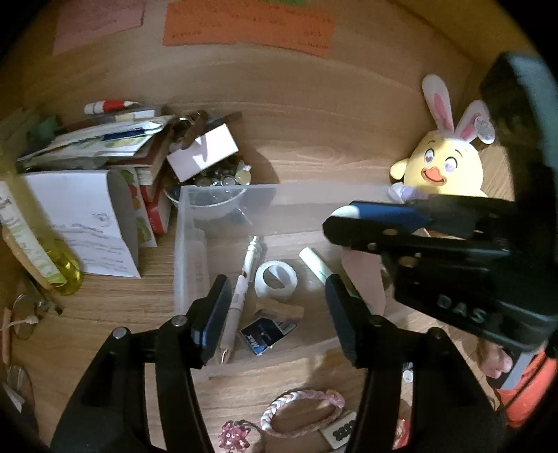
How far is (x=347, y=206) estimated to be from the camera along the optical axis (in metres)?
0.143

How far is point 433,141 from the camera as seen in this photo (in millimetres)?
274

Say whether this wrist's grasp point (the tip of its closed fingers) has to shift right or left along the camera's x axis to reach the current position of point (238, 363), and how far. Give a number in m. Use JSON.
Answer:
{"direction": "left", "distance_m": 0.022}

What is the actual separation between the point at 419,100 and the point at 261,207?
339mm

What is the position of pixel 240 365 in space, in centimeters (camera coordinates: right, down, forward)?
(-2.1, 7.6, 9.7)

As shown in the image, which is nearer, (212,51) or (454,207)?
(454,207)

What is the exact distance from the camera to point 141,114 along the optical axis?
16.9 centimetres

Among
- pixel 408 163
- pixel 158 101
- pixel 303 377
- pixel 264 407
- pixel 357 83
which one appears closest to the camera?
pixel 264 407

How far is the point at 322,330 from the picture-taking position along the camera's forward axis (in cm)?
19.0

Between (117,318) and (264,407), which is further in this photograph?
(117,318)

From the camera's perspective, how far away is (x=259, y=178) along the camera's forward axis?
1.079 feet

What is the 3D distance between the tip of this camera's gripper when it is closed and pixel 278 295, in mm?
58

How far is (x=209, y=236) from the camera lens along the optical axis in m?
0.240

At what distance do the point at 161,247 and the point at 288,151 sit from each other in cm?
22.2

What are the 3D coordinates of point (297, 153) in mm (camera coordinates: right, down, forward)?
(29, -110, 314)

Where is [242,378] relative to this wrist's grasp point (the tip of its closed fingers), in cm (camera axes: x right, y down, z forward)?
(-3.0, 9.7, 1.7)

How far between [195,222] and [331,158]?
0.778ft

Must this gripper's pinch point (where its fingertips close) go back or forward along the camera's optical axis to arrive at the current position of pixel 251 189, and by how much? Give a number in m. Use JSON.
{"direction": "forward", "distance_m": 0.078}

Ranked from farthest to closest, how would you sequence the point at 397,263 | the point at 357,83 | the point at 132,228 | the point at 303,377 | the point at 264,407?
the point at 357,83, the point at 132,228, the point at 303,377, the point at 264,407, the point at 397,263

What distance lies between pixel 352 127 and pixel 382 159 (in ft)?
0.335

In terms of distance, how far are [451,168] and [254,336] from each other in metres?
0.354

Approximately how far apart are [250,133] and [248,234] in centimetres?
13.9

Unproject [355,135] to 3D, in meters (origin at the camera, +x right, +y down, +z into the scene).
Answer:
(0.125, -0.146, 0.311)

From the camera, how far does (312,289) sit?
221mm

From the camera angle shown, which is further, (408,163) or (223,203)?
(408,163)

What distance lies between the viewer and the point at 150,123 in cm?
14.5

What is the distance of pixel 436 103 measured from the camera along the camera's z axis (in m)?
0.248
